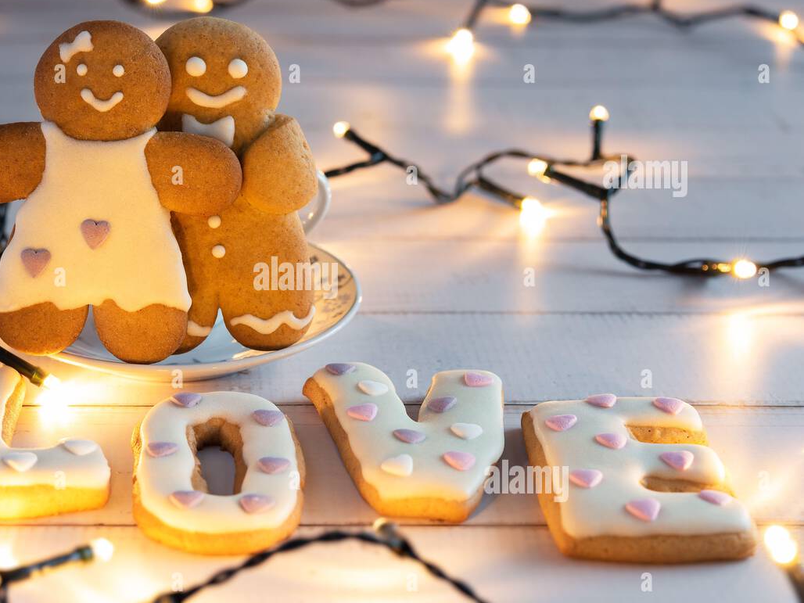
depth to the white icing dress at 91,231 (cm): 56.7
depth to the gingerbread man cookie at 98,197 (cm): 56.8
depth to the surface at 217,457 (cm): 55.6
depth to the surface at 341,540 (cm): 50.9
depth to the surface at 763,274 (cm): 68.7
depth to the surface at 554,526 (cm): 52.1
